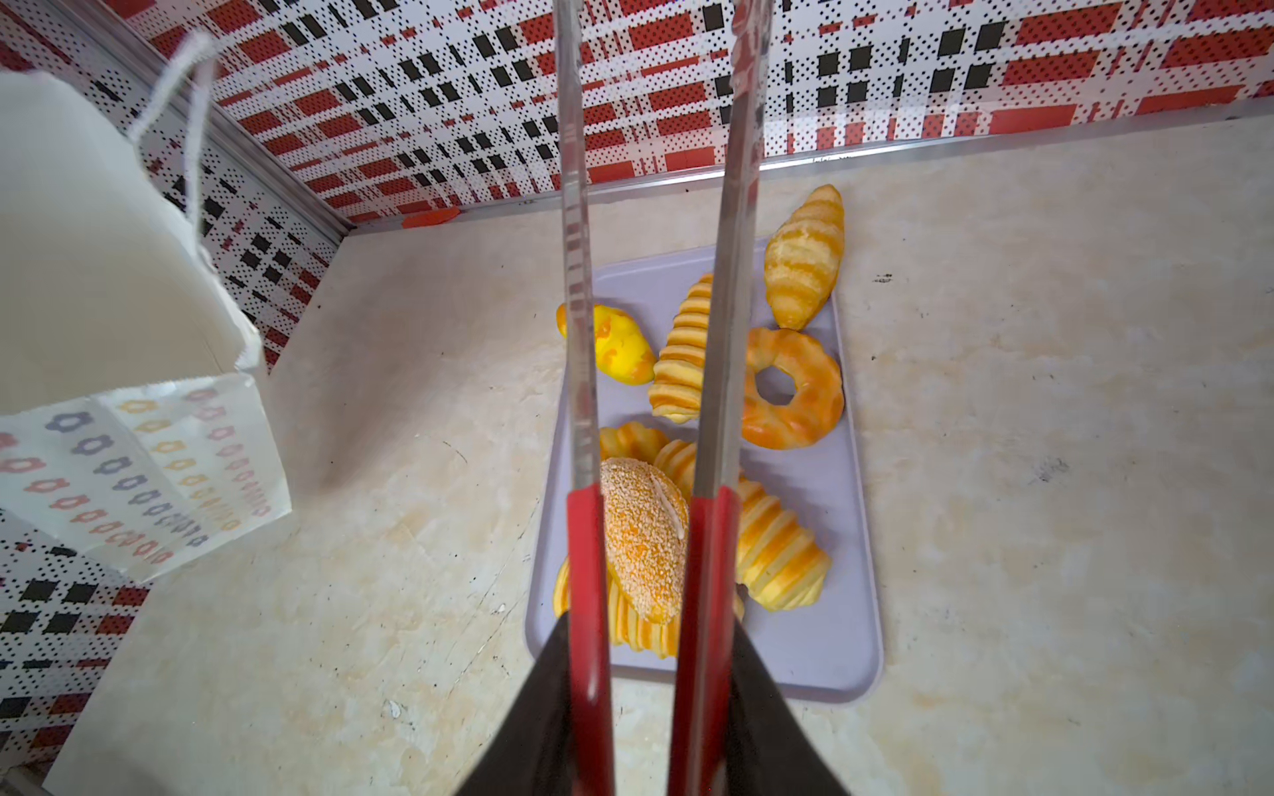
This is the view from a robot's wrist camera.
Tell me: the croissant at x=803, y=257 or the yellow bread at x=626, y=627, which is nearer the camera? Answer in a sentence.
The closer one is the yellow bread.
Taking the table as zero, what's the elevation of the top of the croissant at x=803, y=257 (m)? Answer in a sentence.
It reaches 0.061 m.
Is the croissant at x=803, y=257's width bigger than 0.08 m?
No
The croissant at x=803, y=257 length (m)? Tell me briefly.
0.134 m end to end.
